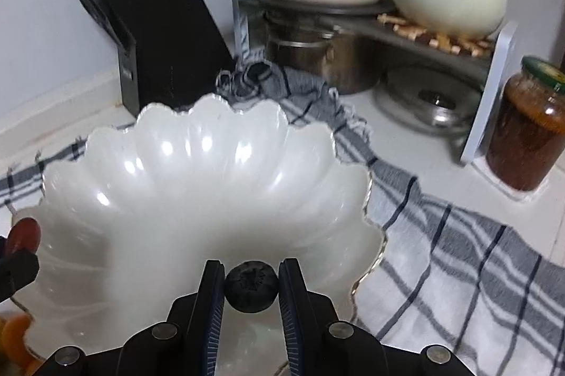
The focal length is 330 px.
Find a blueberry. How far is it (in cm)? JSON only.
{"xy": [250, 286], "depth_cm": 11.7}
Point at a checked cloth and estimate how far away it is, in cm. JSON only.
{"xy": [457, 281], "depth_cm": 22.2}
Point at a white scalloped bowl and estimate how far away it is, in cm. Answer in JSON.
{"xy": [171, 193], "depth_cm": 31.6}
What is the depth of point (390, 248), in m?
0.260
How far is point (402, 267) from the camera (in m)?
0.245
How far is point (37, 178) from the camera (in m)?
0.359
